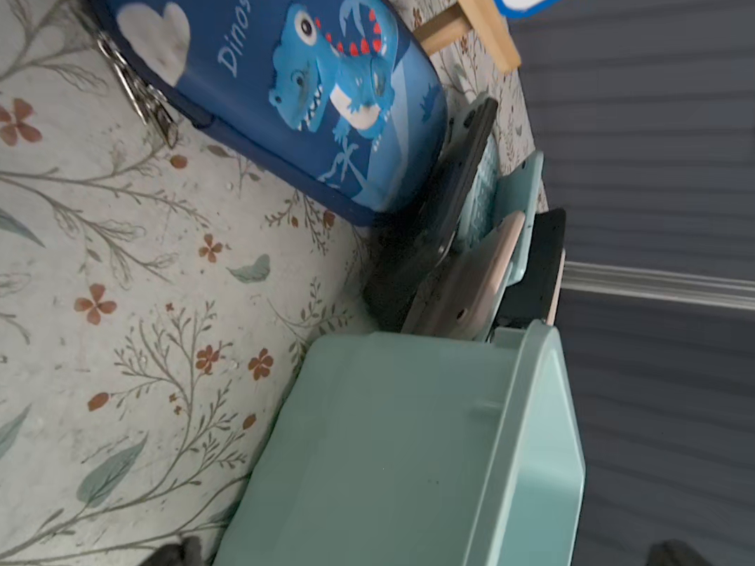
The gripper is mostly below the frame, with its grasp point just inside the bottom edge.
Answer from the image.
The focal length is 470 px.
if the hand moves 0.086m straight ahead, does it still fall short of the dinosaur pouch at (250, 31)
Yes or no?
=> yes
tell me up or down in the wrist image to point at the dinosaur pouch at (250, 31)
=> up
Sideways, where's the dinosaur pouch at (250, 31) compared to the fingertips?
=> 0.065m to the left
